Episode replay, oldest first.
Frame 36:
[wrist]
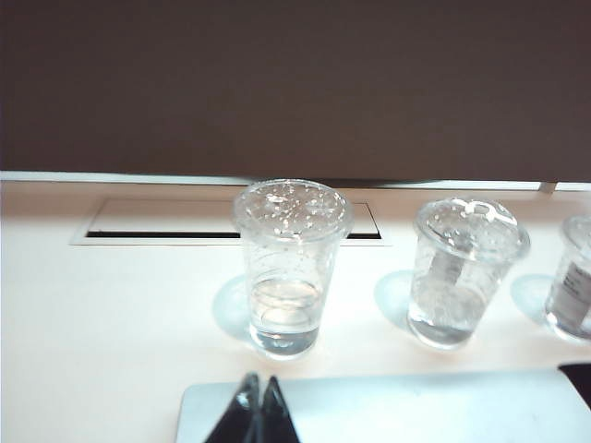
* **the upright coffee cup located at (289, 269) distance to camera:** 12.6 inches.
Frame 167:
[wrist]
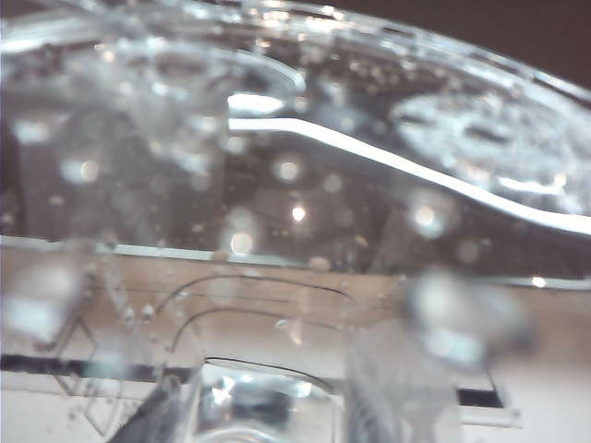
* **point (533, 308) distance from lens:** 16.2 inches.
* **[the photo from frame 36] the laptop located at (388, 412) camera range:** 12.9 inches.
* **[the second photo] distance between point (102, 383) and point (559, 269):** 16.8 inches.
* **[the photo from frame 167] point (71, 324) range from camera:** 13.8 inches.
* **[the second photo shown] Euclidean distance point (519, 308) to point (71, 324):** 16.1 inches.
